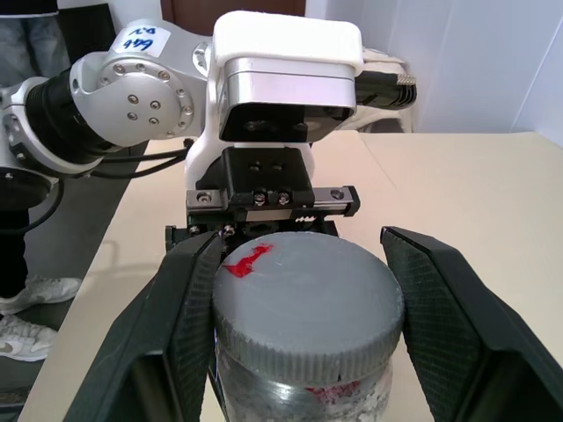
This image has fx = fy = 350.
How far off is the grey lid located at (x=303, y=303) from the spot at (x=517, y=114) in inches?
Roughly 34.5 inches
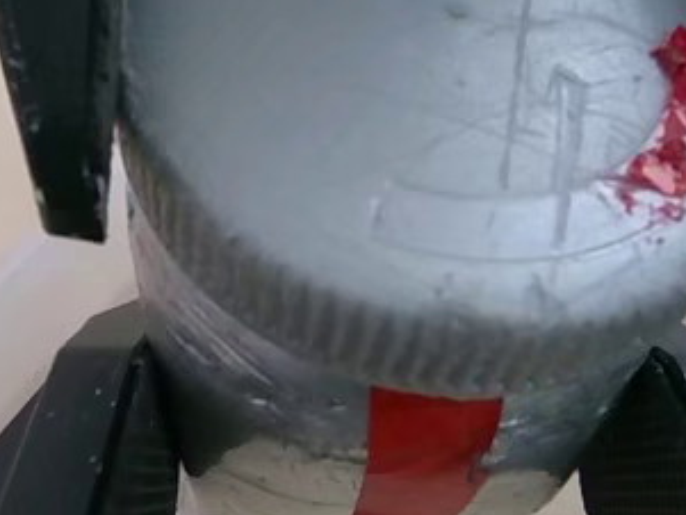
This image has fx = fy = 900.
How far off is the lid located at (x=441, y=162) from the spot at (x=96, y=96) in inches?
Roughly 0.8 inches
